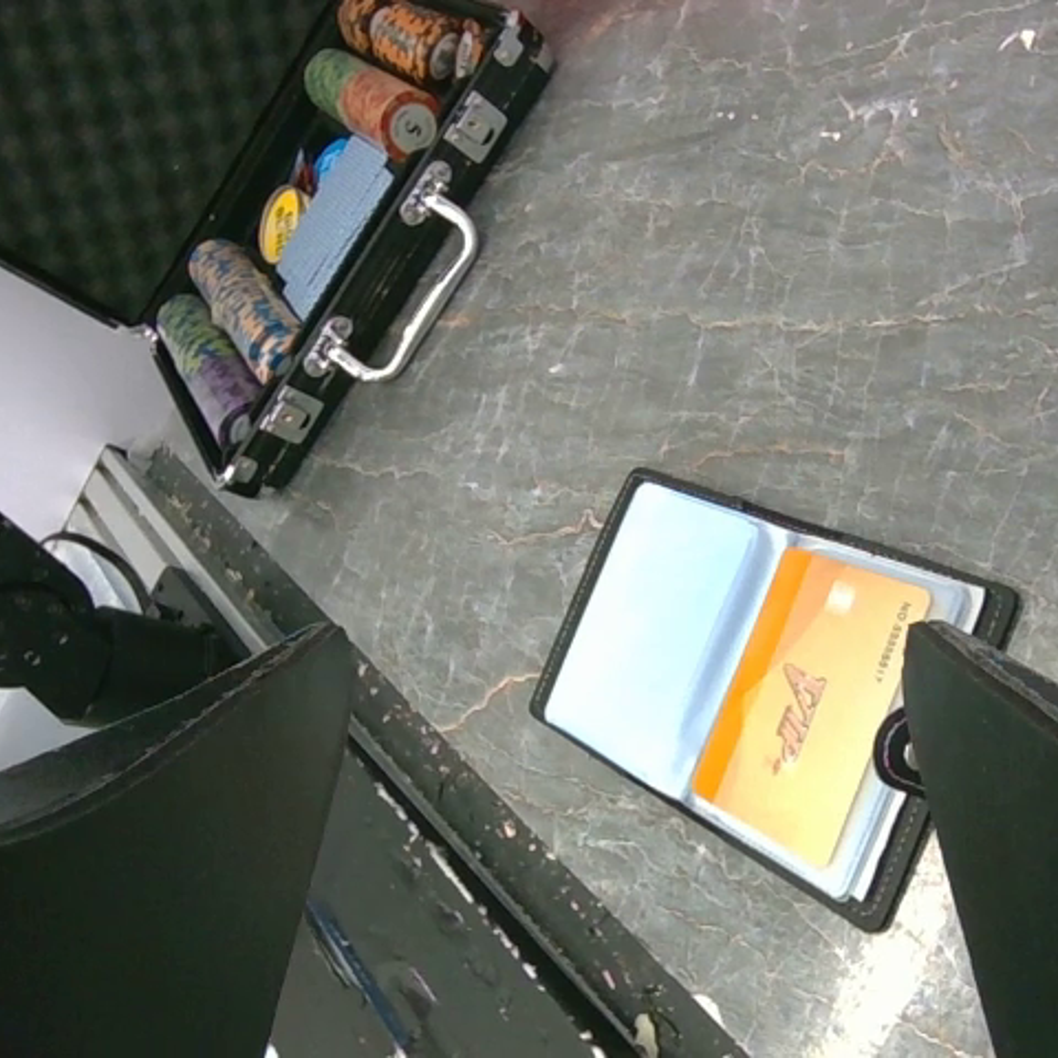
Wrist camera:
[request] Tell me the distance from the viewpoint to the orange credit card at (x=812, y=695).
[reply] I'd estimate 11.4 inches.
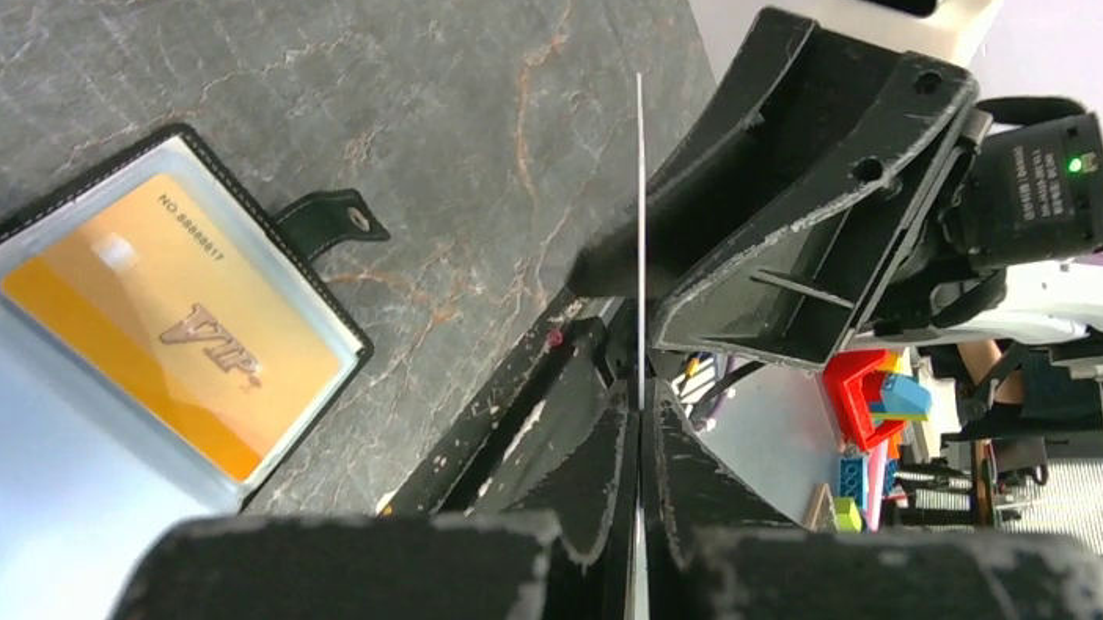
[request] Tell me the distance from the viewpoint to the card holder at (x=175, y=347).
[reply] I'd estimate 7.9 inches.
